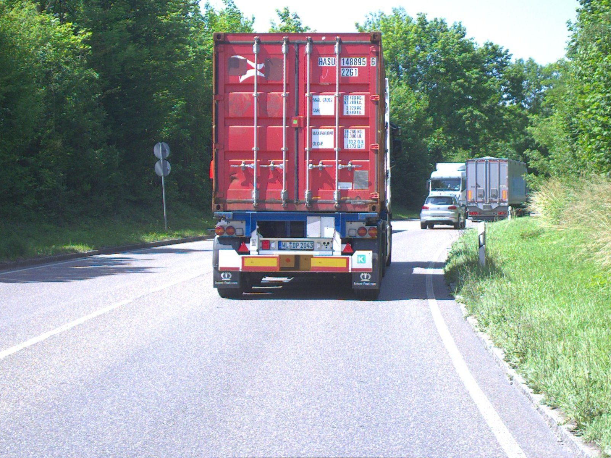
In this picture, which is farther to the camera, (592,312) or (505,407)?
(592,312)

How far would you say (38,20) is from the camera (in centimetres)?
4239

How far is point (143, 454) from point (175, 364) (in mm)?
3765

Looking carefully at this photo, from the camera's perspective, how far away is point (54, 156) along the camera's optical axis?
140ft

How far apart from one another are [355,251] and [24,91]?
24144 millimetres

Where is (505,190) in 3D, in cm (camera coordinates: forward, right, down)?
(7771, 1190, -227)

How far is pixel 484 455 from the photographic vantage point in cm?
730

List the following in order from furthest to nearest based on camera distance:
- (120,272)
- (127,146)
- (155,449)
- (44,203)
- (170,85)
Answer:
1. (170,85)
2. (127,146)
3. (44,203)
4. (120,272)
5. (155,449)

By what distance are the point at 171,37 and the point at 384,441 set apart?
43928mm

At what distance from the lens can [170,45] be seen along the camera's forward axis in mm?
52921

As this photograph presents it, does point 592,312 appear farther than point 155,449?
Yes

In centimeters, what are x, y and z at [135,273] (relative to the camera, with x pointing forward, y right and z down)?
(2230, -289, 75)

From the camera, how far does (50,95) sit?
40.1 meters

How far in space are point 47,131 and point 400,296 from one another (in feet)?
98.7

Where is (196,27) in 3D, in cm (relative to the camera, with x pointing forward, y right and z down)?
(5194, -434, -796)

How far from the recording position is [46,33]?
41.6m

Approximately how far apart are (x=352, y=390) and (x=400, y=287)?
959cm

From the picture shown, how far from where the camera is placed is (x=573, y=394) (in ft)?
28.8

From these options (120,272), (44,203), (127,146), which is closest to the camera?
(120,272)

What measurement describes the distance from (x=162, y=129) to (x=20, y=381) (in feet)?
155

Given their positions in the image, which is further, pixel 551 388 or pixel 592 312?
pixel 592 312

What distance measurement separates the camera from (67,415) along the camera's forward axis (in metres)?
8.46

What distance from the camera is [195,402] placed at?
29.5 feet
